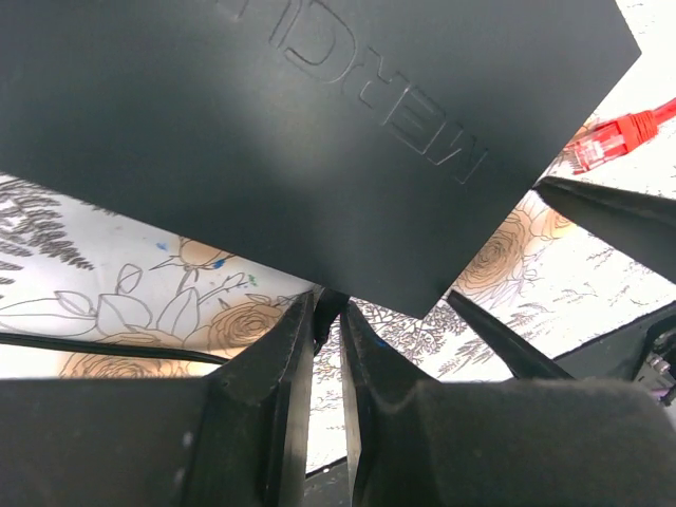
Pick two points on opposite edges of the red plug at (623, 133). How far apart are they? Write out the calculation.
Actual size ≈ 1.4 cm
Endpoints: (617, 118), (631, 151)
Size in the image = √((631 - 617)² + (151 - 118)²) = 36 px
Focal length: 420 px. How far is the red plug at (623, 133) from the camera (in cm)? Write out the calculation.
Depth = focal length · actual size / size in the image = 420 · 1.4 / 36 = 16.3 cm
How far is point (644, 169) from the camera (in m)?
0.185
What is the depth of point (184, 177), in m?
0.083
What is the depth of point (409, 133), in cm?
9.8
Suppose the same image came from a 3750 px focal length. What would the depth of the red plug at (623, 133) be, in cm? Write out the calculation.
Depth = focal length · actual size / size in the image = 3750 · 1.4 / 36 = 145.8 cm
